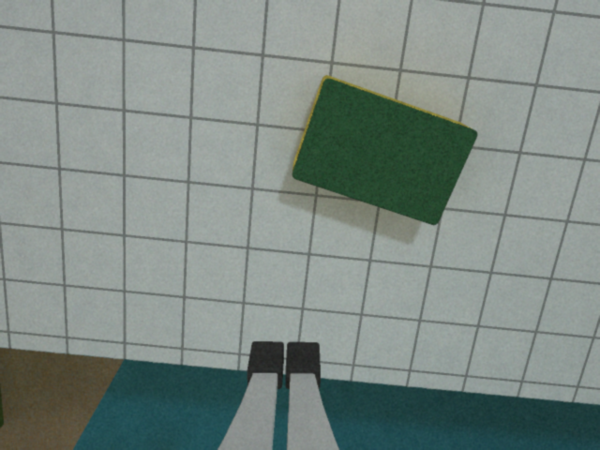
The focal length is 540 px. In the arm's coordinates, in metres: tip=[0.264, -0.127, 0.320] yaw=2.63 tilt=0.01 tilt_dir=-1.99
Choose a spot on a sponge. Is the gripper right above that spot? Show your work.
Sponge: pixel (382, 151)
Spot straight below the gripper: (297, 174)
Offset right in the picture: about 0.055 m
Offset up in the picture: about 0.024 m
Picture right, in the arm's axes = (cos(yaw), sin(yaw)) = (cos(2.63), sin(2.63)) = (-0.872, 0.490)
Picture up, in the arm's axes = (-sin(yaw), cos(yaw)) = (-0.490, -0.872)
Move = offset right * picture right + offset up * picture up = 0.055 * (-0.872, 0.490) + 0.024 * (-0.490, -0.872) = (-0.060, 0.006) m
Goal = tip + move = (0.264, -0.127) + (-0.060, 0.006) = (0.204, -0.121) m
Length of the move = sqrt((-0.060)^2 + 0.006^2) = 0.060 m
Lined up (within 0.02 m)? 0.060 >= 0.02, so no
